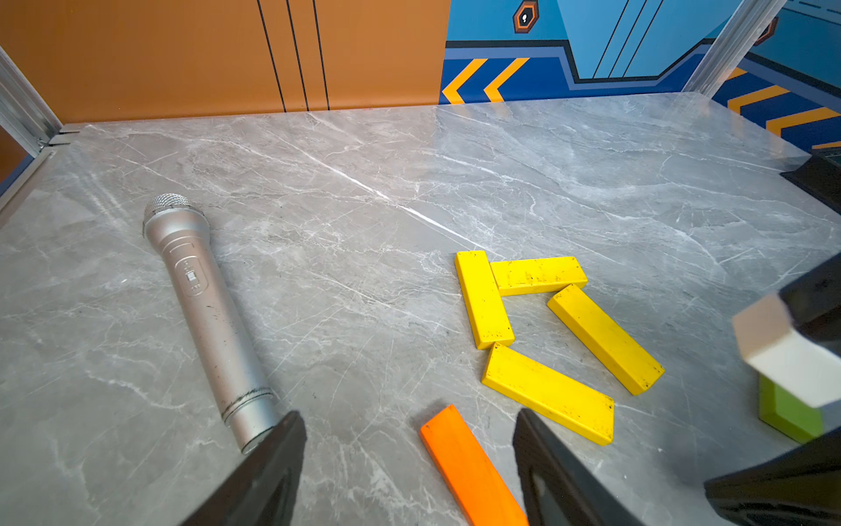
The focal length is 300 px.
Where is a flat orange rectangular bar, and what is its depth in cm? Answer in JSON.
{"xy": [471, 470], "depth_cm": 19.0}
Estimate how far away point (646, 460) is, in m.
0.209
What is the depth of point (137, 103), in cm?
45.0
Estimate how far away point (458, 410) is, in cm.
22.1
